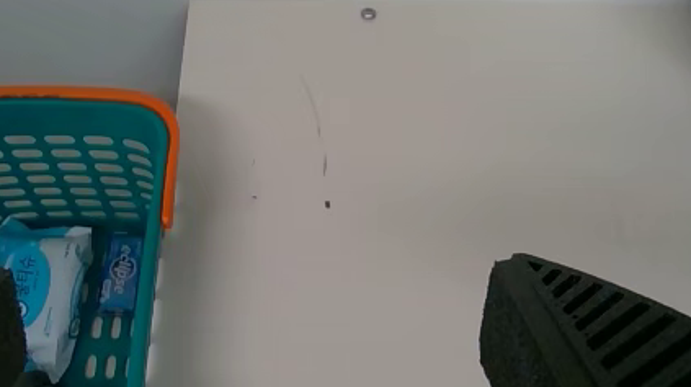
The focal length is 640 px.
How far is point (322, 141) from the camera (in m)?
0.532
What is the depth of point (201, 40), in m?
0.584
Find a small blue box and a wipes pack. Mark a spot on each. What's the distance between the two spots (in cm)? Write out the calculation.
Small blue box: at (121, 268), depth ≈ 60.6 cm
Wipes pack: at (48, 260), depth ≈ 58.1 cm
Offset in the image plane ≈ 6.1 cm
Depth offset = 60.6 − 58.1 = 2.5 cm
Total distance = √(offset in the image plane² + depth offset²) = √(6.1² + 2.5²) = 6.6 cm
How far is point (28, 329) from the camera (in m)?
0.556
